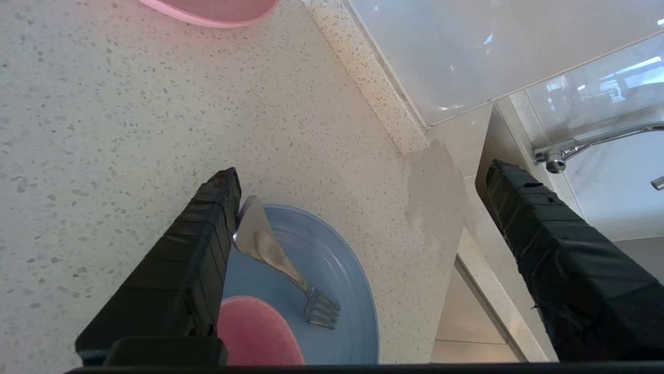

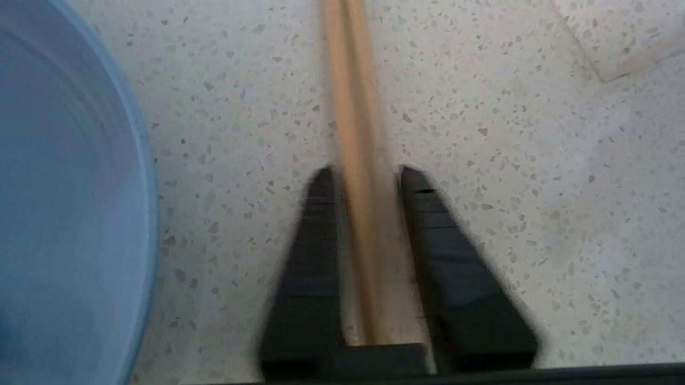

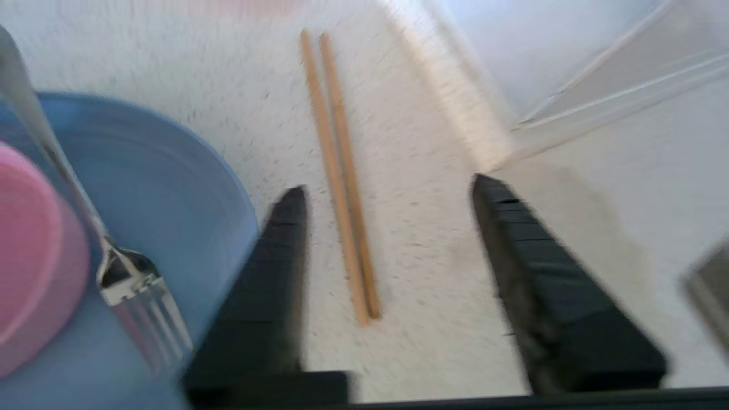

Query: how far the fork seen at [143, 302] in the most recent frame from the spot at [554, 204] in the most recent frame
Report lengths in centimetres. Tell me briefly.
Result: Roughly 31.0 cm.
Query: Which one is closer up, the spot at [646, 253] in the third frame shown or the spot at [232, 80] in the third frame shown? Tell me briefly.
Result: The spot at [232, 80] in the third frame shown is in front.
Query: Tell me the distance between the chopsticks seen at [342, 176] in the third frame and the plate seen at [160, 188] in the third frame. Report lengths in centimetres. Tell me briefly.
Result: Roughly 11.5 cm.
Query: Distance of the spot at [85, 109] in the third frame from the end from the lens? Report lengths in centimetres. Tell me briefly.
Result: Looks like 20.0 cm.
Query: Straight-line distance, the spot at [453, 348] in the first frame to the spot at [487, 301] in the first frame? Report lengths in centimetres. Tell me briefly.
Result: That's roughly 25.4 cm.
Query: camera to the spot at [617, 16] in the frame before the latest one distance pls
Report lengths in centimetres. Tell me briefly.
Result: Roughly 14.4 cm.
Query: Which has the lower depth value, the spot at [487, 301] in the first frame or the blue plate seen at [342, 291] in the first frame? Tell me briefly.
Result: The blue plate seen at [342, 291] in the first frame is nearer.
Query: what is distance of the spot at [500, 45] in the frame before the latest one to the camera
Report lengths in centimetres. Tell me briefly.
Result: I'd estimate 14.1 cm.
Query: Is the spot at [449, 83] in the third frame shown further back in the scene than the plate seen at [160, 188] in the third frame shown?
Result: Yep.
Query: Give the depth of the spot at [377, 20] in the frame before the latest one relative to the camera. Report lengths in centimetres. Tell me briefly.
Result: 13.8 cm from the camera.
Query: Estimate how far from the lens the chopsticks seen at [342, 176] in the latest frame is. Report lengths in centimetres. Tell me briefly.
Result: Around 26.4 cm.
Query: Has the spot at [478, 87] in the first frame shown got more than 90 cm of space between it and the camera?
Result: Nope.
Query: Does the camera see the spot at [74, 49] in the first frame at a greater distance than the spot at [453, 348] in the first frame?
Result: Nope.
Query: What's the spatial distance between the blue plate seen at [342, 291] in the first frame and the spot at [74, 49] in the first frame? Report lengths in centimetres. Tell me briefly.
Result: approx 24.6 cm
